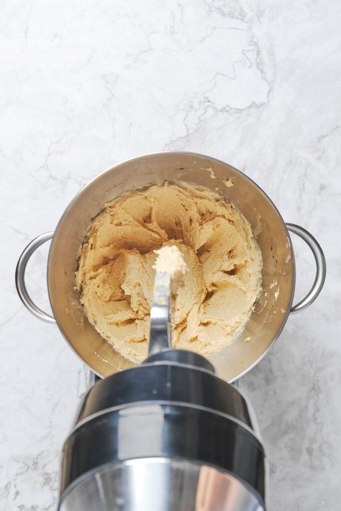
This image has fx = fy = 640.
the bowl rim depth value: 59.5 cm.
range to the mixer bowl handle located at [318, 267]: 62.5 cm.
the stainless steel mixing bowl z distance from camera: 62.4 cm.
the spot at pixel [171, 181] distance from viewpoint: 63.8 cm.
dist the bowl rim located at [173, 153] to the mixer bowl handle located at [318, 267]: 18.0 cm.
the light brown dough z-depth: 67.9 cm.
